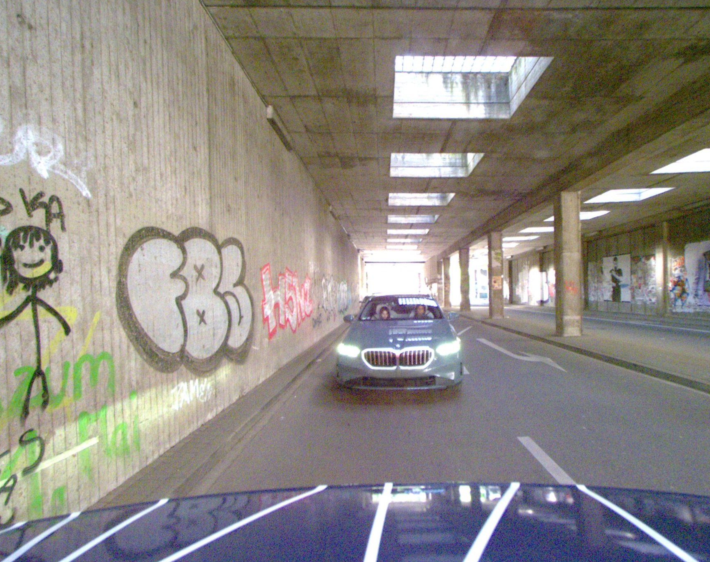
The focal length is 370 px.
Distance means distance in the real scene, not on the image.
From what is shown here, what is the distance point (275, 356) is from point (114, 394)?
4232 mm

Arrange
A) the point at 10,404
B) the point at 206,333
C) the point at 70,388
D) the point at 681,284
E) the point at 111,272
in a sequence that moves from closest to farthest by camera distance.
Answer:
1. the point at 10,404
2. the point at 70,388
3. the point at 111,272
4. the point at 206,333
5. the point at 681,284

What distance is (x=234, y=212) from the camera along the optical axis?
556 centimetres

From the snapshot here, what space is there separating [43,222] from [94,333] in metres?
0.84

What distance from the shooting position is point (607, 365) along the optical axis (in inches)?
272

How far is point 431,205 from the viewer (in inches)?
580

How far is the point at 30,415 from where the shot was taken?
241 centimetres

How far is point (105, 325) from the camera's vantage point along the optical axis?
9.90ft

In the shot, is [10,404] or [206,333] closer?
[10,404]

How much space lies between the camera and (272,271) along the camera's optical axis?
7248 mm

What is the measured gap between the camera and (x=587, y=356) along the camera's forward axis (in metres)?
7.73

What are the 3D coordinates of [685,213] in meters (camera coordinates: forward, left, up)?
(15.13, -14.44, 2.94)

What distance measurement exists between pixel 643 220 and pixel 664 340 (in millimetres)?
10428

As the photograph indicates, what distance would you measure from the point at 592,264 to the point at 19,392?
2703 cm

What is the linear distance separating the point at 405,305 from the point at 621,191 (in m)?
10.0

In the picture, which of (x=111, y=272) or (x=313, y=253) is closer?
(x=111, y=272)

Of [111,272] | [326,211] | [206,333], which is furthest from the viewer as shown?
[326,211]

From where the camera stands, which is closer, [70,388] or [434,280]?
[70,388]

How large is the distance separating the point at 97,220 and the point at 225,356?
2.52 m

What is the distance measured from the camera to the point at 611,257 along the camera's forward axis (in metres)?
20.7

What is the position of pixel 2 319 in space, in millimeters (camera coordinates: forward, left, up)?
(2278, 1949, -220)

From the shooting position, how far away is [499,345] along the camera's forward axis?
10548 mm

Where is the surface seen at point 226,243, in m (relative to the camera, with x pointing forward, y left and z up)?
(5.20, 1.68, 0.49)
